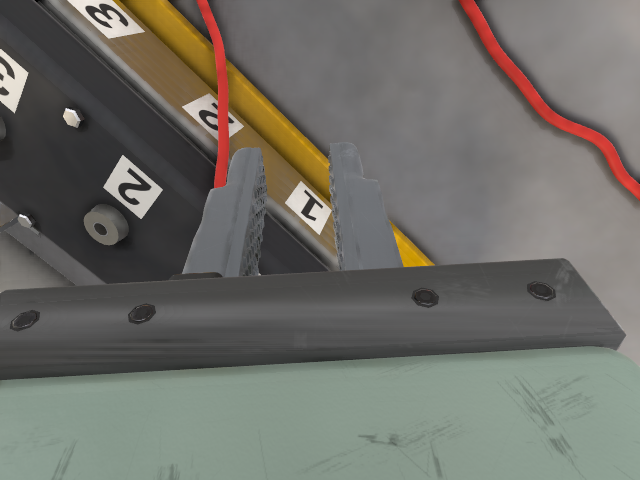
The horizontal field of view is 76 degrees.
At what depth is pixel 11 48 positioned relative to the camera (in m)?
0.195

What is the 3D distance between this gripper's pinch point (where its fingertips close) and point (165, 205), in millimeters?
96

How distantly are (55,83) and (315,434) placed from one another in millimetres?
220

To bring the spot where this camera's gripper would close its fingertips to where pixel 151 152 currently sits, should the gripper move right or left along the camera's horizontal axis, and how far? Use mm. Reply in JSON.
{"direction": "left", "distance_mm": 78}

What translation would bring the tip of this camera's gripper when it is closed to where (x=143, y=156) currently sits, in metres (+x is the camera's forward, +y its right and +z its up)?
(0.048, -0.082, 0.014)

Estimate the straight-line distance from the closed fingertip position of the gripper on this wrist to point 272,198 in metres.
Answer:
0.091

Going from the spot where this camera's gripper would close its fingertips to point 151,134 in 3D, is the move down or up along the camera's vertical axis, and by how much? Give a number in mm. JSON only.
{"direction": "up", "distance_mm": 27}

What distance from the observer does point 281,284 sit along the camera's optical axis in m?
0.077

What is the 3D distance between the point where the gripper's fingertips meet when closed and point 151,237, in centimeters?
11.9

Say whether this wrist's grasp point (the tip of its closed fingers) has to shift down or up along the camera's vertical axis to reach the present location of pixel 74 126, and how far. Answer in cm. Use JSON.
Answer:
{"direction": "up", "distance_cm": 2.8}

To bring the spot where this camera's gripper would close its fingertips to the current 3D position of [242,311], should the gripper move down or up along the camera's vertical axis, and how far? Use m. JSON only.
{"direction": "down", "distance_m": 0.041}

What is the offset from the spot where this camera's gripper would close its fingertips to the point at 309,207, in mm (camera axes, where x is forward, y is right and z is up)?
(110, 2, -7)

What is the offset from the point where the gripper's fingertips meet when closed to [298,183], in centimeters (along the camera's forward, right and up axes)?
(11.8, -0.6, 1.0)

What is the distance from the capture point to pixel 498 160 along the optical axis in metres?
0.261

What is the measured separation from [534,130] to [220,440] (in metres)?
0.257

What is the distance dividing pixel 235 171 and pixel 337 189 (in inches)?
1.46

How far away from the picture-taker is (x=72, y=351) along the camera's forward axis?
67 millimetres

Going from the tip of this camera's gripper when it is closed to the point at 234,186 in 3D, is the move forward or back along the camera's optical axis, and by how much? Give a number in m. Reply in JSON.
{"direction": "back", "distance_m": 0.031}

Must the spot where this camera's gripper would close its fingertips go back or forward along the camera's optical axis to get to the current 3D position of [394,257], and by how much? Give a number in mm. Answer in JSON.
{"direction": "back", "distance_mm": 61}

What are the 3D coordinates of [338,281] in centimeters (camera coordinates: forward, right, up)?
(7.7, 0.3, -0.8)
